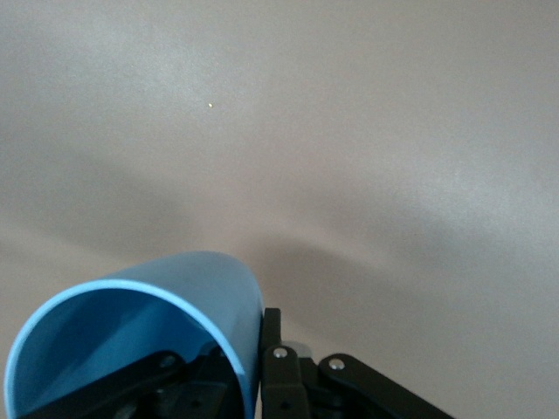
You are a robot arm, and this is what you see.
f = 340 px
pixel x=529, y=139 camera range	10.9 inches.
viewer distance to the light blue cup at x=131, y=324	6.5 inches.
pixel x=202, y=320 z distance from camera	4.2 inches.
real distance the light blue cup at x=131, y=324 to pixel x=529, y=139	12.7 inches.
range pixel x=385, y=127 to pixel x=97, y=217	10.1 inches.
